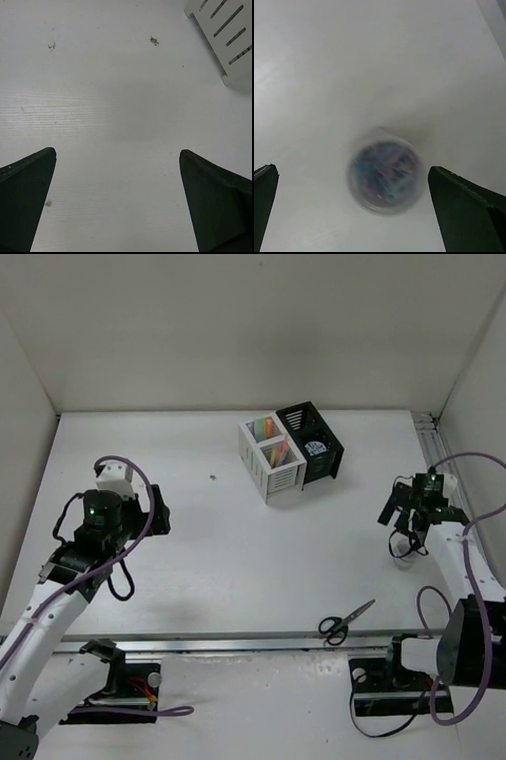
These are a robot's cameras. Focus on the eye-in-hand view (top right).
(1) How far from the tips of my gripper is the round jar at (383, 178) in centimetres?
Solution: 6.1
